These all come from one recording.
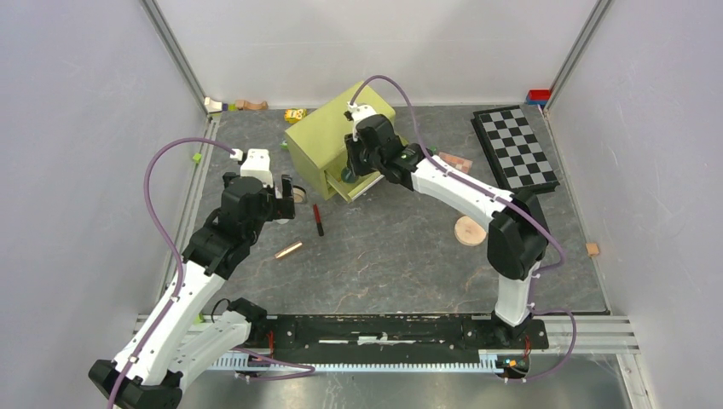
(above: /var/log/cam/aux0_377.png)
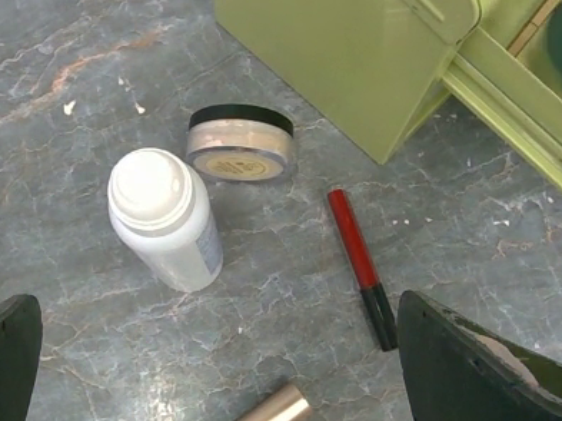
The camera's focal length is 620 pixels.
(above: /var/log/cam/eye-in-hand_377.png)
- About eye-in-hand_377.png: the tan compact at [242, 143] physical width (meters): 0.060
